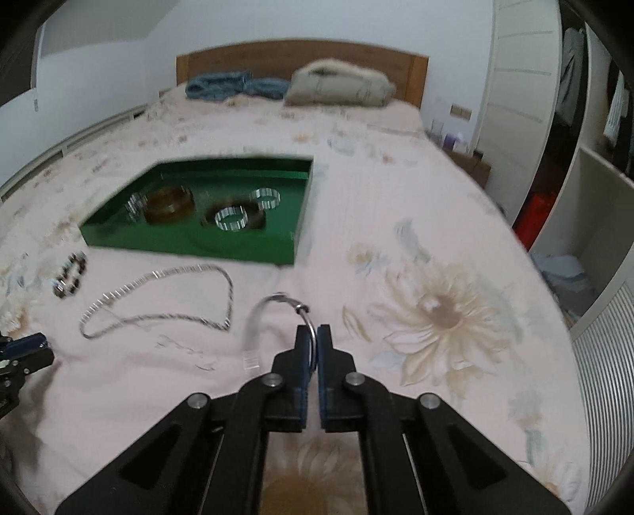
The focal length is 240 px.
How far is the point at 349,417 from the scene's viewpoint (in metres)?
0.066

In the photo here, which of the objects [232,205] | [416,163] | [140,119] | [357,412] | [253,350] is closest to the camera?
[357,412]

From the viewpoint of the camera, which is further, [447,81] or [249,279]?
[447,81]

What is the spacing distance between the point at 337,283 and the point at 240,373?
10.8 cm

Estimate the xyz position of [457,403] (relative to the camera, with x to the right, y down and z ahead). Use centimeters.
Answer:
(9.9, 9.5, 12.7)

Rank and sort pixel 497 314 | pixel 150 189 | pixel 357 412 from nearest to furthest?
1. pixel 357 412
2. pixel 497 314
3. pixel 150 189

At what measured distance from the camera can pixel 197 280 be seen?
20.0 centimetres

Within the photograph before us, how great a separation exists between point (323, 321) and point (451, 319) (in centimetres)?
11.1

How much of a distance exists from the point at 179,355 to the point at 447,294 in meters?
0.230

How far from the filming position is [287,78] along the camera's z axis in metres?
1.258

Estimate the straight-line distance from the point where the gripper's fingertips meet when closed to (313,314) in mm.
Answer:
55

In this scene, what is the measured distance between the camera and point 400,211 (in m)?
0.307

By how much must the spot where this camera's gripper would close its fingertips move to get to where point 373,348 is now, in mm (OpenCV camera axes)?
(41, 21, 35)

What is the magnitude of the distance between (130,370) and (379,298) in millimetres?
208

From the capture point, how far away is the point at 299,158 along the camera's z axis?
0.357 metres

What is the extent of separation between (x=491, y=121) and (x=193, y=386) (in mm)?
1879

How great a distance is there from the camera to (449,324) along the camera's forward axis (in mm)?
177

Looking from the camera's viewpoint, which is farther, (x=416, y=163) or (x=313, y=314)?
(x=416, y=163)

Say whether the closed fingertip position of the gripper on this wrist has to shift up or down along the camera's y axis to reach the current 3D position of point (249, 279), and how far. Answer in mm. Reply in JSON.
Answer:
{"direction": "up", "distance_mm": 25}

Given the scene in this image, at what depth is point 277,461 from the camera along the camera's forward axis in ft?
0.343

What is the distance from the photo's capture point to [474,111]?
1187 millimetres

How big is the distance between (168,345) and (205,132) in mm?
701

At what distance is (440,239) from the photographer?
26.5cm

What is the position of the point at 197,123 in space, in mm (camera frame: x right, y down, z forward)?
(-465, -573, 768)

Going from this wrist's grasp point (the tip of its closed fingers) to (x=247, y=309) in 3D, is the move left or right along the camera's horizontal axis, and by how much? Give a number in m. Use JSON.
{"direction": "left", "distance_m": 0.053}

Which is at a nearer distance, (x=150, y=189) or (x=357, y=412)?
(x=357, y=412)

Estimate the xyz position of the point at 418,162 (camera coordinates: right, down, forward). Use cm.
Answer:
(25.9, -25.8, 52.3)
